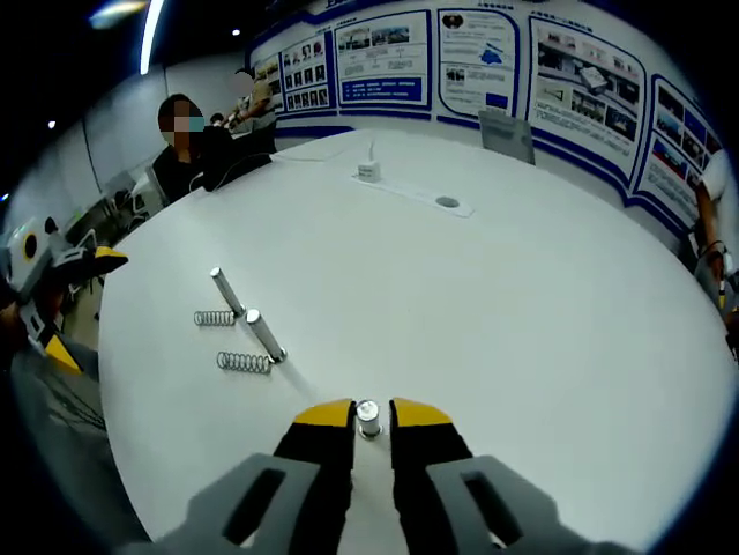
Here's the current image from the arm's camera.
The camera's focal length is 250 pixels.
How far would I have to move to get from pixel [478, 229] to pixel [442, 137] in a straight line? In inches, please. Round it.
approx. 81 inches
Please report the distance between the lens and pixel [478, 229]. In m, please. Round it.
approx. 0.33 metres
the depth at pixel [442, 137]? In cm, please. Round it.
approx. 186 centimetres
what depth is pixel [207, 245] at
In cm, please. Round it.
approx. 33 centimetres
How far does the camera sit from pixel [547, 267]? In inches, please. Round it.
approx. 11 inches
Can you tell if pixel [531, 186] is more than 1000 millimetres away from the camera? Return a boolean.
false
